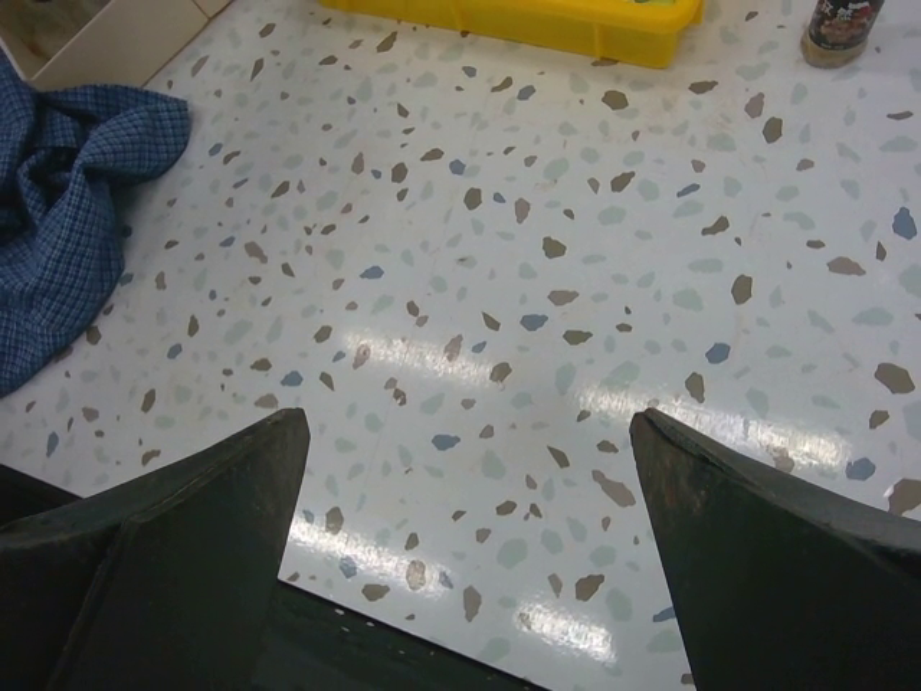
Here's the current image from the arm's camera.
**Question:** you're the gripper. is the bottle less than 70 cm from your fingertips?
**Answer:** yep

